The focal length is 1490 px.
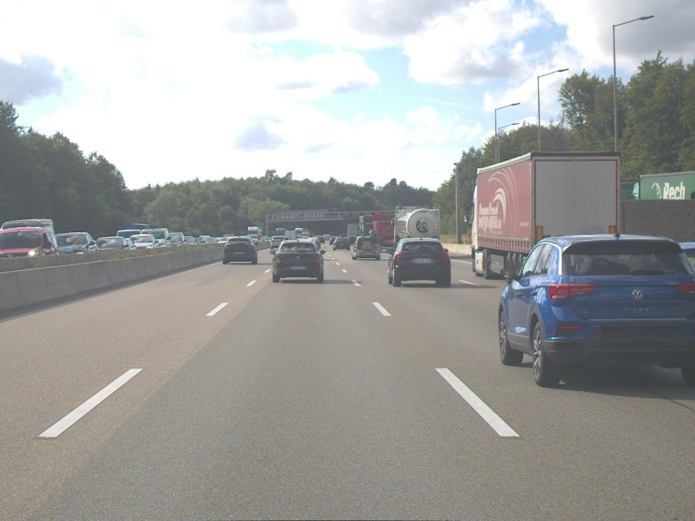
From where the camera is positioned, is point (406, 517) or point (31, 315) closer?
point (406, 517)

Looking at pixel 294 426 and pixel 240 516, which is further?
pixel 294 426

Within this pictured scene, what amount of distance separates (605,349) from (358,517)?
5.57 metres

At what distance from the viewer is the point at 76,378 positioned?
16.2m

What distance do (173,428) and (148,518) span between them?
153 inches

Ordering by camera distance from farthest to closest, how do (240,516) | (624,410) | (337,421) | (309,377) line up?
(309,377)
(624,410)
(337,421)
(240,516)

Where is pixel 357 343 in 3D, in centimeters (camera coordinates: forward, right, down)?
(2130, 14, 118)

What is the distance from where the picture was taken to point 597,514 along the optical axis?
8310mm

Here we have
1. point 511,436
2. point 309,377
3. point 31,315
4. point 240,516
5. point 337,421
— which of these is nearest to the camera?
point 240,516

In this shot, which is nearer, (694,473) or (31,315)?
(694,473)

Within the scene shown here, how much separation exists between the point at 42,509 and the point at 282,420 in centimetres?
426

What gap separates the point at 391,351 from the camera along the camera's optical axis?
19.8 m

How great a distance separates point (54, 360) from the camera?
18.4m

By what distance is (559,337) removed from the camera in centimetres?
1356

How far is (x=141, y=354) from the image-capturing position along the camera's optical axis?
62.7ft

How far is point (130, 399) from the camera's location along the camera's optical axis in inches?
554

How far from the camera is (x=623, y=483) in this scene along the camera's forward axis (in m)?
9.27

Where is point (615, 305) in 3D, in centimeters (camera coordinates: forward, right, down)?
(1320, 237, 40)

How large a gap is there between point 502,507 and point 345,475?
1.44m

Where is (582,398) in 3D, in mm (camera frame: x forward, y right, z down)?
(13698, 2154, 1259)

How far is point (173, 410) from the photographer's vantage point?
1317 cm

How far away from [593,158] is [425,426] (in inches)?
1199

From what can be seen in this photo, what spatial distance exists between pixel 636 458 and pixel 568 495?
5.47ft
